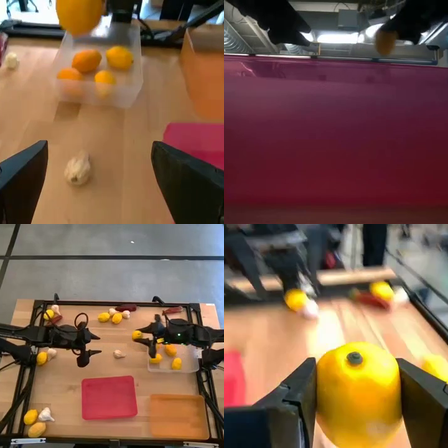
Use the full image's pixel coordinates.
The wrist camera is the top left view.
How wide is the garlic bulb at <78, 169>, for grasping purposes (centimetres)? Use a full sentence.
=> Width-wise, the garlic bulb at <78, 169> comes in at 3.9 centimetres.
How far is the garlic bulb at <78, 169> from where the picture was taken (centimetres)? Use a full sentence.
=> The garlic bulb at <78, 169> appears at a camera distance of 29.8 centimetres.
